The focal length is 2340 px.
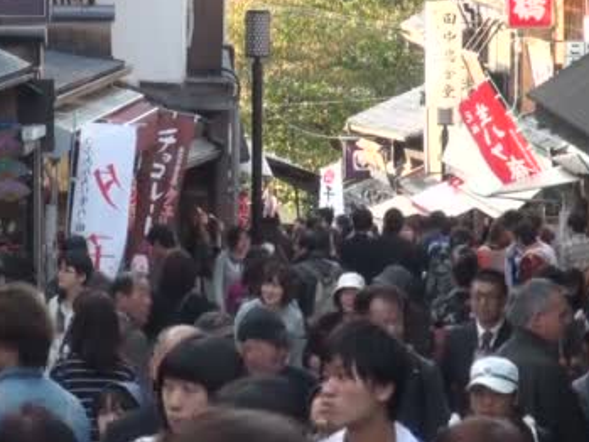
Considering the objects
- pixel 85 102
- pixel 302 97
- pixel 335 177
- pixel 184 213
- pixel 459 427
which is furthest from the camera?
pixel 302 97

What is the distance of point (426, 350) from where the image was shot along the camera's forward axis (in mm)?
13298

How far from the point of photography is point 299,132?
62.0 meters

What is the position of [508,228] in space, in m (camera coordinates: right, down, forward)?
(1.83, 0.06, 20.01)

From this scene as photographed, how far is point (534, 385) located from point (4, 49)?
15799 millimetres

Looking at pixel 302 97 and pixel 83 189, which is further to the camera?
pixel 302 97

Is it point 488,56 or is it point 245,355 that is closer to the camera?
point 245,355

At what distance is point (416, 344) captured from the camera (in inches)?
511

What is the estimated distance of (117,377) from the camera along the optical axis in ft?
30.0

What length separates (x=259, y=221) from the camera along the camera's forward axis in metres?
29.8

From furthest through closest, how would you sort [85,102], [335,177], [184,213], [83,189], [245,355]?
[335,177] > [184,213] > [85,102] > [83,189] > [245,355]

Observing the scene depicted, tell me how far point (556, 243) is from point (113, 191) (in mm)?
5472

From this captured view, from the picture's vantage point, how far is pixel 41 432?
570 centimetres

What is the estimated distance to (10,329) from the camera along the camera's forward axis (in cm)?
746

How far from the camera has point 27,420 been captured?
5737 mm

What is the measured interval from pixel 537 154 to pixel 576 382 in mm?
24096

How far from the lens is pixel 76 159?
20.6 meters

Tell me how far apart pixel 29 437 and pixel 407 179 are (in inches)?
1985

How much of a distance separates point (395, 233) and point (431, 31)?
25397 millimetres

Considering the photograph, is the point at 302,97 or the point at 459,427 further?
the point at 302,97

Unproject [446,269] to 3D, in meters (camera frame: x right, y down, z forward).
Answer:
(1.18, 0.37, 18.20)

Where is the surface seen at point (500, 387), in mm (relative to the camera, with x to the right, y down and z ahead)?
(706, 570, 8059)

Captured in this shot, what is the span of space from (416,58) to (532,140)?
79.6 ft
